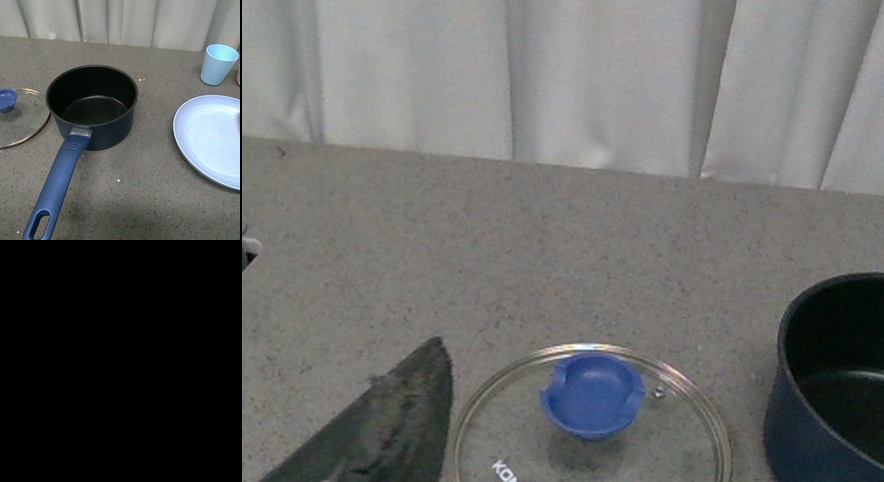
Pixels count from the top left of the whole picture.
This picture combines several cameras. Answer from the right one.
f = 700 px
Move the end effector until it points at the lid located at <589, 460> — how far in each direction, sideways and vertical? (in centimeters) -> Left: 2.8 cm / down: 26.1 cm
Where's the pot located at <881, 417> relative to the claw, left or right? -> Right
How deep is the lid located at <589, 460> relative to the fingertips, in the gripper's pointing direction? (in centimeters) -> 21.6 cm
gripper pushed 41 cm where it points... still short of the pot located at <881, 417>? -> No
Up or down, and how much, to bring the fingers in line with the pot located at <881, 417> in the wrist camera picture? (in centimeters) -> Down: 26.8 cm
